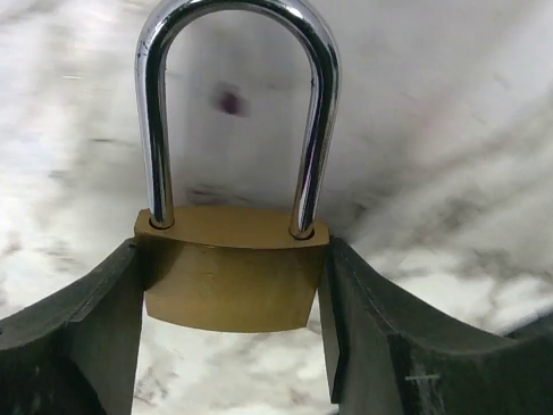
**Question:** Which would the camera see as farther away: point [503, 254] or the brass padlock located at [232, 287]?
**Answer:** Of point [503, 254] and the brass padlock located at [232, 287], the camera is farther from point [503, 254].

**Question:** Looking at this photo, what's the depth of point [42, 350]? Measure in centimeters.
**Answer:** Looking through the camera, point [42, 350] is about 7 cm away.

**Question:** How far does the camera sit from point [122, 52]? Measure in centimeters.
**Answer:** In this image, the depth of point [122, 52] is roughly 11 cm.

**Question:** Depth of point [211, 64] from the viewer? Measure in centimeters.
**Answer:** The camera is separated from point [211, 64] by 12 cm.

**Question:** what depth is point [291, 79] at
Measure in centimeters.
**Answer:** From the viewpoint of this photo, point [291, 79] is 12 cm away.

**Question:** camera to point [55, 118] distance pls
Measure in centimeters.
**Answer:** The camera is separated from point [55, 118] by 13 cm.

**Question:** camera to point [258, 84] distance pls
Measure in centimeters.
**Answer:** The distance between the lens and point [258, 84] is 12 cm.

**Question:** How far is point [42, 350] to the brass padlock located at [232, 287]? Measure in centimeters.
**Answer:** Straight-line distance, point [42, 350] to the brass padlock located at [232, 287]: 7 cm.

